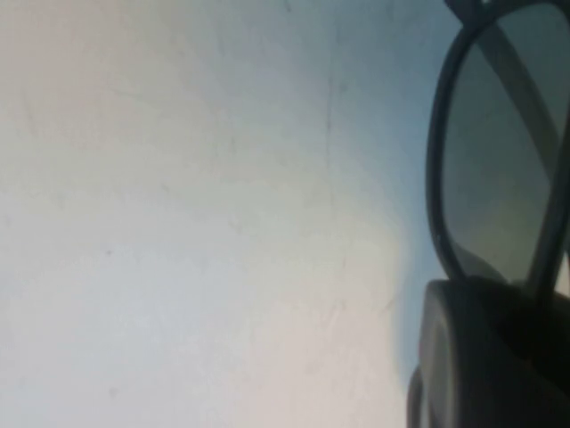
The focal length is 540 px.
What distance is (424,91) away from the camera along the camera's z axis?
14.5 centimetres

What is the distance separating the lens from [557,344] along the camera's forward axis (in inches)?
3.70

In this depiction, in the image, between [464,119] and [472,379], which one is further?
[464,119]

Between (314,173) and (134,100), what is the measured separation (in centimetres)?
5.4

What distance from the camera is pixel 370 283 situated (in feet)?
0.538

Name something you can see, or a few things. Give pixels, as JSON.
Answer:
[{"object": "tinted lens", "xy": [500, 160]}]

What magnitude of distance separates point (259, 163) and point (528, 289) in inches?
3.03

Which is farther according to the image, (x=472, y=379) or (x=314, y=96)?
(x=314, y=96)

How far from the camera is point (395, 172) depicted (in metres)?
0.153

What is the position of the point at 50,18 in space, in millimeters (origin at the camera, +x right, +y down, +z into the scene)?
(-60, -54, 141)

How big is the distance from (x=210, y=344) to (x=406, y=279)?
0.213 ft

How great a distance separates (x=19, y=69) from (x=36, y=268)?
58 millimetres

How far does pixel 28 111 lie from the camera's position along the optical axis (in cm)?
15.0

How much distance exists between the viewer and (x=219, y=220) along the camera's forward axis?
0.524 feet

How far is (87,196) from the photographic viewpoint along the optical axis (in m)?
0.158

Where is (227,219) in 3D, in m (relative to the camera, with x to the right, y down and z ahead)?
(-0.016, -0.002, 0.159)

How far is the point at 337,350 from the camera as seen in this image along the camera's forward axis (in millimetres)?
172
